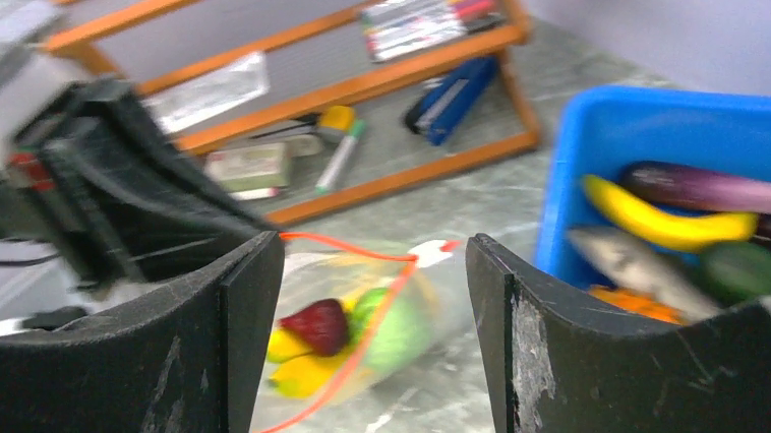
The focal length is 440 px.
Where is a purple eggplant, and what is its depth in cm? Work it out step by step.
Pixel: (674, 184)
Edge pixels: (714, 210), (720, 173)
Size in the image = √((720 − 714)² + (210 − 173)²) = 37 px
Real size ≈ 3.6 cm
Distance = focal length × real size / size in the image = 440 × 3.6 / 37 = 42.8 cm
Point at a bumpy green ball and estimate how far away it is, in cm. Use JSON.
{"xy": [405, 331], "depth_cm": 38.9}
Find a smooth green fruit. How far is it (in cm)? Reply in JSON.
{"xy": [746, 272], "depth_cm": 37.9}
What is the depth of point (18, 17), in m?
0.159
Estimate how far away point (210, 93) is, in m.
0.529
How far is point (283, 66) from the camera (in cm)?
52.3
